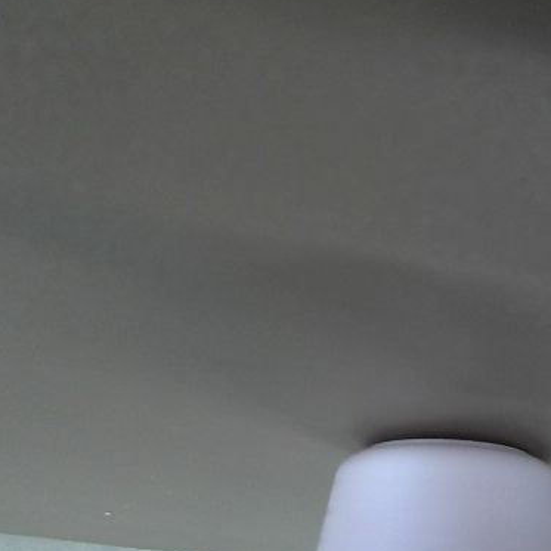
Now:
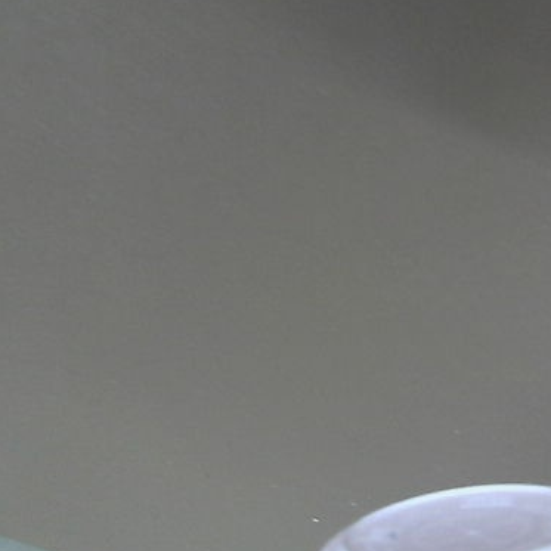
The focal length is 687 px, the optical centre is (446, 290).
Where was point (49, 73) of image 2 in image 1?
out of view
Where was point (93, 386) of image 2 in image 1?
out of view
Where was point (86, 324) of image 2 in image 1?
out of view
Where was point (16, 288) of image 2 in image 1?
out of view
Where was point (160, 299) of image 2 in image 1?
out of view
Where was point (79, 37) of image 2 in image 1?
out of view
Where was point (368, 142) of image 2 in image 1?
out of view
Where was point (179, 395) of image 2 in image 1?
out of view
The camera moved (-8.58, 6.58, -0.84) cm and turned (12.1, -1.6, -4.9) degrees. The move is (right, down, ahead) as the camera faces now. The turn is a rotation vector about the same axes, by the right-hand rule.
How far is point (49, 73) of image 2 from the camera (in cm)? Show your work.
Match in image 1: out of view, so can't triangulate
Depth: about 14.2 cm
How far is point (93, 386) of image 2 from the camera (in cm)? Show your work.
Match in image 1: out of view, so can't triangulate
Depth: about 26.0 cm
